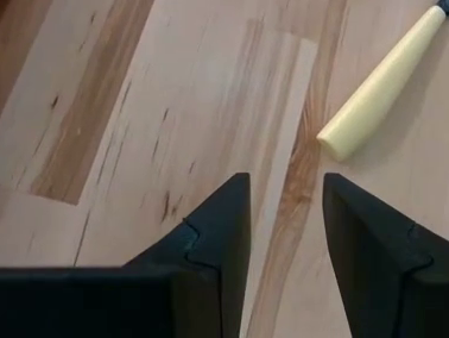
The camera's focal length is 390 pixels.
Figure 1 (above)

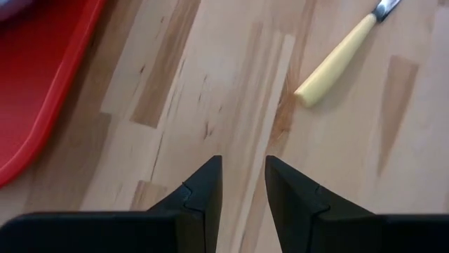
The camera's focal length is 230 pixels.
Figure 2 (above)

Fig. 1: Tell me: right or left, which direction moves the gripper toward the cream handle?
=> Right.
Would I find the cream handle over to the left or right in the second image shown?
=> Right.
